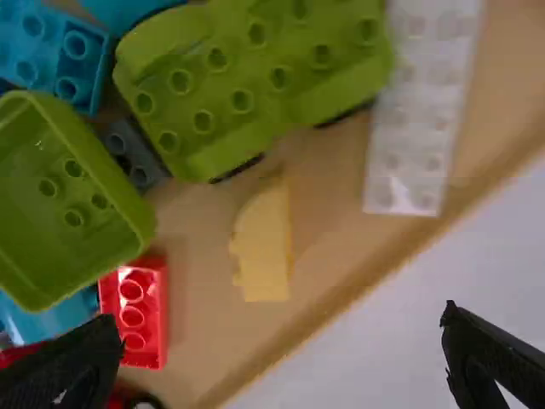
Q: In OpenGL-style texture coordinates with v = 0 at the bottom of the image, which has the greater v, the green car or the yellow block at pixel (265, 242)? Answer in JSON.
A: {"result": "the green car"}
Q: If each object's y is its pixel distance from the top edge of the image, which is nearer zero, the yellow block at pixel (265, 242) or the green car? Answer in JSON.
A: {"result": "the green car"}
